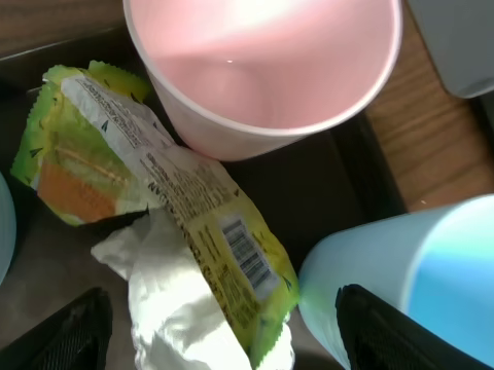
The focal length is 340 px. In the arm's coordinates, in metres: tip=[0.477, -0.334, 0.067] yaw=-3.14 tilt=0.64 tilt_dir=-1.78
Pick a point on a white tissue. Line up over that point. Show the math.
White tissue: at (183, 337)
Where the gripper would land: (217, 297)
Gap right in the image: about -0.009 m
Gap up in the image: about -0.021 m
Image right, in the arm's axes = (cos(yaw), sin(yaw)) = (cos(-3.14), sin(-3.14)) = (-1.000, -0.002)
Image up, in the arm's axes = (-sin(yaw), cos(yaw)) = (0.002, -1.000)
Move = gap right * image right + gap up * image up = -0.009 * (-1.000, -0.002) + (-0.021) * (0.002, -1.000) = (0.009, 0.021) m
Target = tip + move = (0.477, -0.334) + (0.009, 0.021) = (0.486, -0.313) m
Distance to move = sqrt(0.009^2 + 0.021^2) = 0.023 m
Lined up before moving (within 0.02 m)? 0.023 >= 0.02, so no
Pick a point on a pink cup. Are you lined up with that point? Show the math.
Pink cup: at (270, 98)
Where the gripper would land: (217, 297)
Gap right in the image: about 0.029 m
Gap up in the image: about 0.086 m
Image right, in the arm's axes = (cos(yaw), sin(yaw)) = (cos(-3.14), sin(-3.14)) = (-1.000, -0.002)
Image up, in the arm's axes = (-sin(yaw), cos(yaw)) = (0.002, -1.000)
Move = gap right * image right + gap up * image up = 0.029 * (-1.000, -0.002) + 0.086 * (0.002, -1.000) = (-0.029, -0.086) m
Target = tip + move = (0.477, -0.334) + (-0.029, -0.086) = (0.448, -0.420) m
Distance to move = sqrt((-0.029)^2 + (-0.086)^2) = 0.091 m
Lined up (within 0.02 m)? 0.091 >= 0.02, so no
